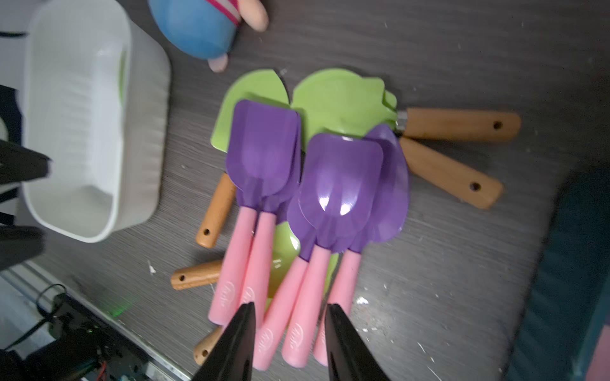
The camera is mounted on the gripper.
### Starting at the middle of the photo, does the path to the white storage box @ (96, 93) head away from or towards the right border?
Away from

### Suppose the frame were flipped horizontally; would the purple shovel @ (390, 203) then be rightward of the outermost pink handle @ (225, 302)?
No

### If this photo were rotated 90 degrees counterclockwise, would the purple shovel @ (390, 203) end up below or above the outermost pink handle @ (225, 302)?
Above

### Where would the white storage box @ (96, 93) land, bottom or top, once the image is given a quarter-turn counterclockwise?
Bottom

